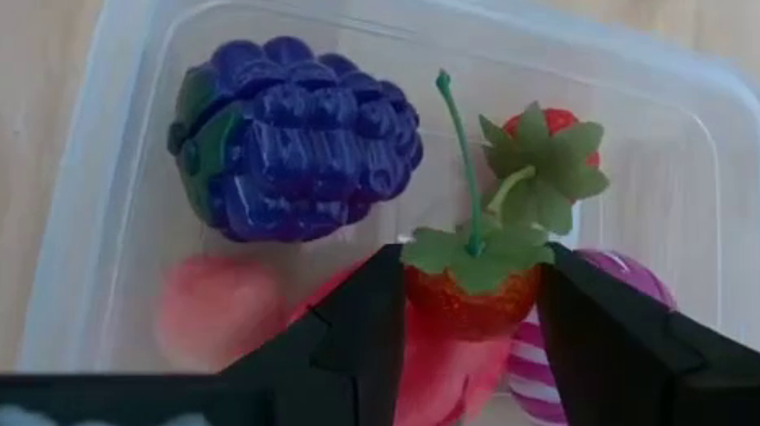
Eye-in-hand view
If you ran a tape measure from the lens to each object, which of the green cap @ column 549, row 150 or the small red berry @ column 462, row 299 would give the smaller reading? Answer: the small red berry
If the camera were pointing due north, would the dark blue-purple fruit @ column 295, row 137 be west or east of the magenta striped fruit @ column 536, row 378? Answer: west
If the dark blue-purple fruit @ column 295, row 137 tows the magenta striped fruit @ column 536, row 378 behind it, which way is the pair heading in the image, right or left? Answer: left
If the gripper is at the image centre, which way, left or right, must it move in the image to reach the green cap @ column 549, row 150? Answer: right
